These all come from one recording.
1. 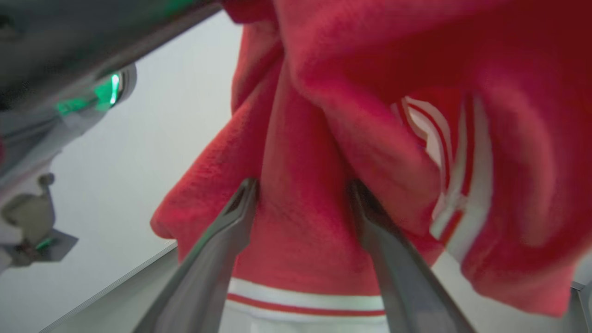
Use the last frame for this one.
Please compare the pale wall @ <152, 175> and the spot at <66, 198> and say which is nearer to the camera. the spot at <66, 198>
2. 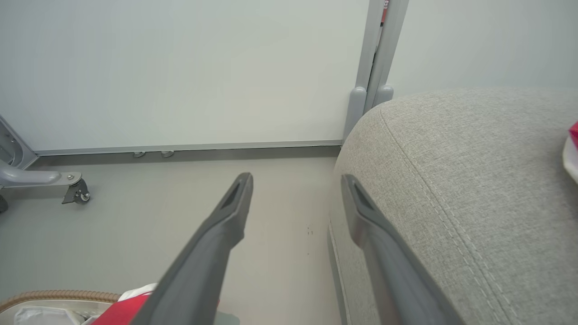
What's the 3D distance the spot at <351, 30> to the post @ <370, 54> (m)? approximately 0.074 m
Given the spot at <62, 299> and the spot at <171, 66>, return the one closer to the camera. the spot at <62, 299>
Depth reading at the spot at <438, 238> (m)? approximately 0.157 m
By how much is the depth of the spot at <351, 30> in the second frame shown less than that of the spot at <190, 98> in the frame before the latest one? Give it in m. 0.089 m
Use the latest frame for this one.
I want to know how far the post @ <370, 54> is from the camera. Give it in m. approximately 0.492 m
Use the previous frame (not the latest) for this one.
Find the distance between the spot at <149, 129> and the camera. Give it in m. approximately 0.496 m
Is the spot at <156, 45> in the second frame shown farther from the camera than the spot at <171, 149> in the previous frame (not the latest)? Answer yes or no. no
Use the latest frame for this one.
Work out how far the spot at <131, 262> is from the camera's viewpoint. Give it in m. approximately 0.459 m
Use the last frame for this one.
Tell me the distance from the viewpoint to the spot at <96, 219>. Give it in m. approximately 0.541 m
